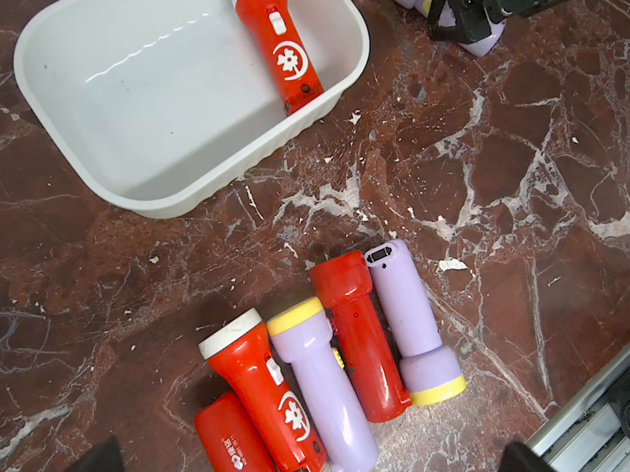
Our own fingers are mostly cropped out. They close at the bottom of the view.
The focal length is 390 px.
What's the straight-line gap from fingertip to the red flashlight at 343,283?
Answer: approx. 20.4 cm
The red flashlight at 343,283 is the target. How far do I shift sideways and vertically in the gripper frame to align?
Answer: 2.8 cm to the right / 7.2 cm down
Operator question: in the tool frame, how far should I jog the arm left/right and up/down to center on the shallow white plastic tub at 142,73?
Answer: 14.4 cm to the left / 5.7 cm up
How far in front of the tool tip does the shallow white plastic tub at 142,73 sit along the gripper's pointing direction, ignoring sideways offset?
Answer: approx. 30.6 cm
